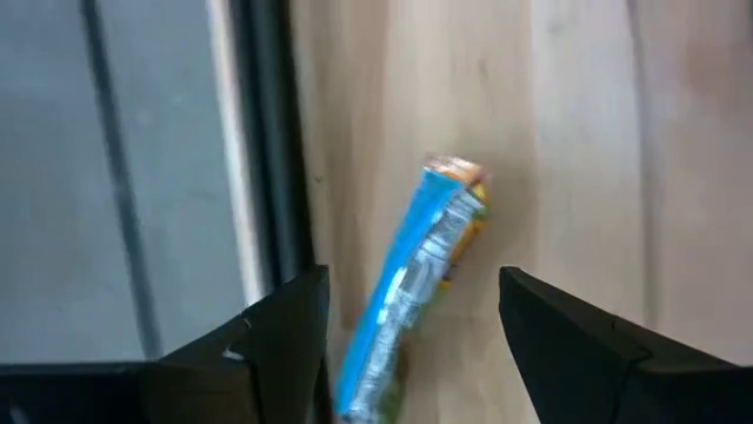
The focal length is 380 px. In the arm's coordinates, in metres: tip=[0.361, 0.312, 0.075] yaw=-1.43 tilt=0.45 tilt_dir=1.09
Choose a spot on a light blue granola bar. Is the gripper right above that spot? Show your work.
Light blue granola bar: at (418, 265)
Where the gripper would land: (438, 261)
Gap right in the image ≈ -0.007 m
Gap up in the image ≈ -0.002 m
Image right, in the arm's axes = (cos(yaw), sin(yaw)) = (cos(-1.43), sin(-1.43)) = (0.140, -0.990)
Image up, in the arm's axes = (-sin(yaw), cos(yaw)) = (0.990, 0.140)
Move = gap right × image right + gap up × image up = -0.007 × (0.140, -0.990) + (-0.002) × (0.990, 0.140) = (-0.003, 0.007) m
Goal = tip + move = (0.361, 0.312) + (-0.003, 0.007) = (0.358, 0.319) m
Length of the move = √((-0.003)² + 0.007²) = 0.008 m
Lined up (within 0.02 m)? 0.008 < 0.02, so yes
